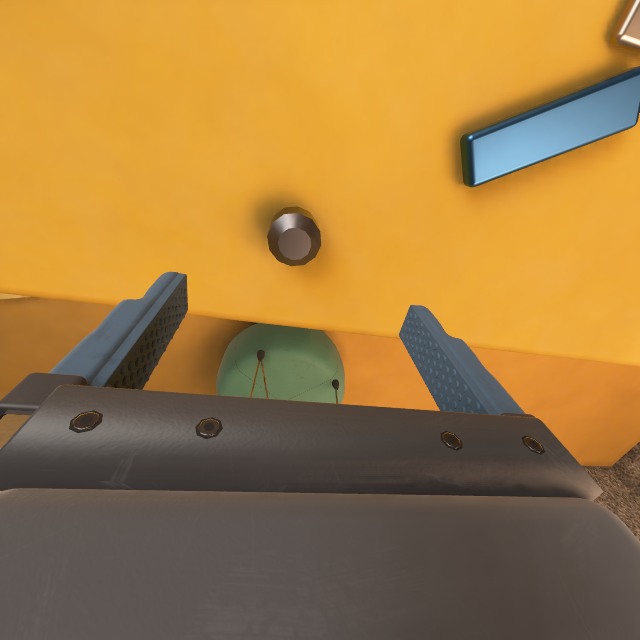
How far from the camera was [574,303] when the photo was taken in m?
0.33

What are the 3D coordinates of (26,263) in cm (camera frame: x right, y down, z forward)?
(-25.2, -4.8, 25.7)

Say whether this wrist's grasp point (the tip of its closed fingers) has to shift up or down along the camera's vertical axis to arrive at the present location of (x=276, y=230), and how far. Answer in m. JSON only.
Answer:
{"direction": "up", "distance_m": 0.062}

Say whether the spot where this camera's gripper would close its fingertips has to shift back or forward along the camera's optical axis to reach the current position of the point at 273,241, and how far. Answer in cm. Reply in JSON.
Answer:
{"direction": "forward", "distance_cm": 8.2}

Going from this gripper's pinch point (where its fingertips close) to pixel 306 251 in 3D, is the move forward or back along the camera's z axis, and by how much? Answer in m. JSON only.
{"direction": "forward", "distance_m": 0.085}

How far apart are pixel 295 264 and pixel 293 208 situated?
1.78 inches

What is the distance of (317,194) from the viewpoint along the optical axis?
0.812 ft

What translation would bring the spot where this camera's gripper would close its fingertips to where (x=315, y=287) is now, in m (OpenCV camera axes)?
(0.004, -0.025, 0.140)

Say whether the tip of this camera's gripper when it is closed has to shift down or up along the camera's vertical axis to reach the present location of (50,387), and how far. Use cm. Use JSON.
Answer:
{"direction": "down", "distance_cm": 2.2}

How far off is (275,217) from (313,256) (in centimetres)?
4.3

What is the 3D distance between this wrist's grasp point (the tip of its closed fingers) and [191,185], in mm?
160

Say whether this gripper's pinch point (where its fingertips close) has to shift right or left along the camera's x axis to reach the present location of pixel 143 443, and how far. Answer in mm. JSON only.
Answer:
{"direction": "left", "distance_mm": 21}

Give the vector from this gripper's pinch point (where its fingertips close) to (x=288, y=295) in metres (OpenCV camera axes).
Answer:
(-0.022, -0.018, 0.142)

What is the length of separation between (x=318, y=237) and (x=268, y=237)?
0.04 meters

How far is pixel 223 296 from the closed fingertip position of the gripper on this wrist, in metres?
0.16

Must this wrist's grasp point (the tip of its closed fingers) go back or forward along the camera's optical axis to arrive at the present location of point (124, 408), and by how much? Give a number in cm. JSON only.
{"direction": "back", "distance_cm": 9.6}

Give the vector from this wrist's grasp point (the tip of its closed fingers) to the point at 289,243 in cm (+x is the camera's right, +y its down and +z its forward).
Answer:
(-1.5, -5.3, 8.0)

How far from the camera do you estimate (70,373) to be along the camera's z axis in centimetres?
7.6

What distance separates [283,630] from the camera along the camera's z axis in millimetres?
35

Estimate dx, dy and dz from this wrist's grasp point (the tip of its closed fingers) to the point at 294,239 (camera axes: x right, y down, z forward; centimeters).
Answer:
(-1.1, -5.6, 7.9)
